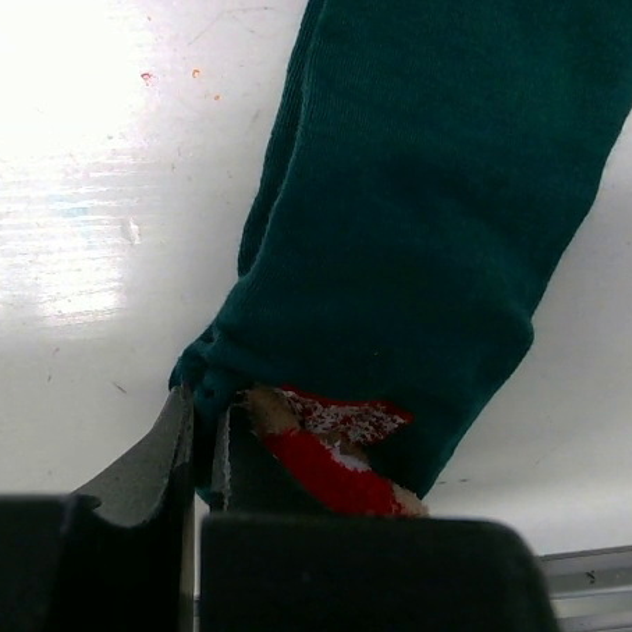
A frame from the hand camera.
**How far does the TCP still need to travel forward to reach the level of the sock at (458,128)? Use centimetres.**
Looks like 4.2 cm.

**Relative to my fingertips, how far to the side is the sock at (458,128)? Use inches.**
Estimate: 2.3 in to the right.

